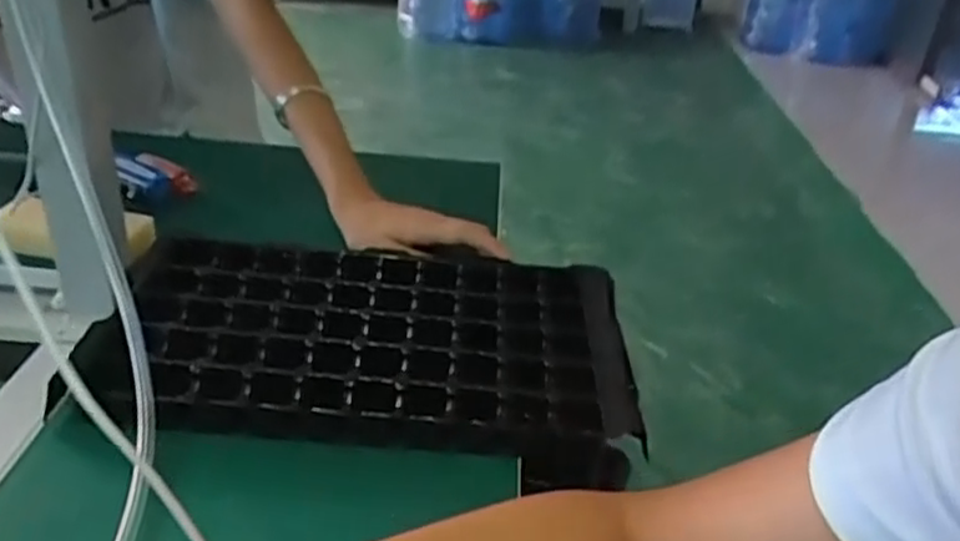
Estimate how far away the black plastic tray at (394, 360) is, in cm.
58.4
